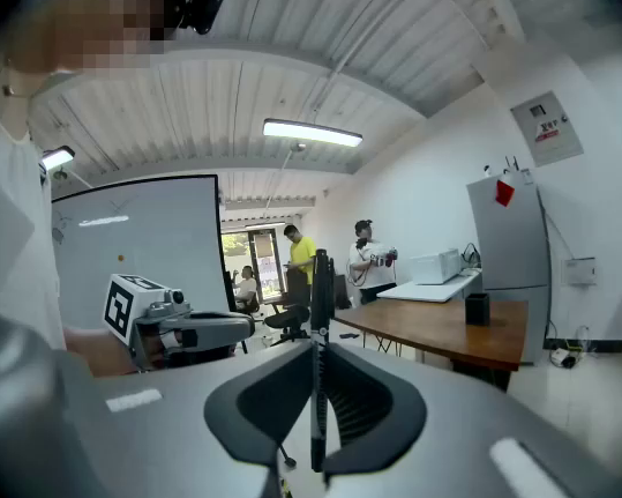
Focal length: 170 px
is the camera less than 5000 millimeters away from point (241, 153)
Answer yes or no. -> yes
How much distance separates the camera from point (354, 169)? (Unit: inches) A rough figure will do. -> The camera is 125 inches from point (354, 169).
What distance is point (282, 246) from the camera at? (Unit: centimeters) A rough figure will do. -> 463 centimeters or so.
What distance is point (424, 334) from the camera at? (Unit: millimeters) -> Close to 605 millimeters.
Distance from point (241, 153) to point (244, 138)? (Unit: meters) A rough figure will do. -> About 0.34 meters, straight-line.
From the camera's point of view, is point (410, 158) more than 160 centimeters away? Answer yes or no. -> yes
